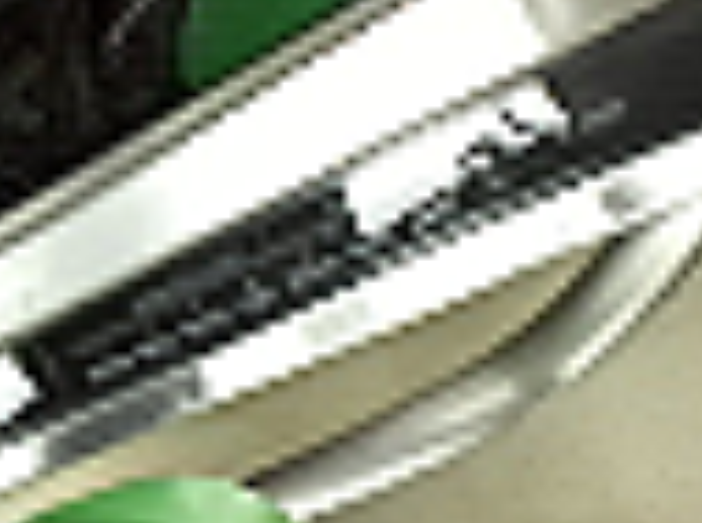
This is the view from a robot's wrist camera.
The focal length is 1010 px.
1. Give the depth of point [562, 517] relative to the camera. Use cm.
93.0 centimetres
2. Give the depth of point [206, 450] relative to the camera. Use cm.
113.2 centimetres
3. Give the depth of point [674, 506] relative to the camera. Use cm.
89.6 centimetres
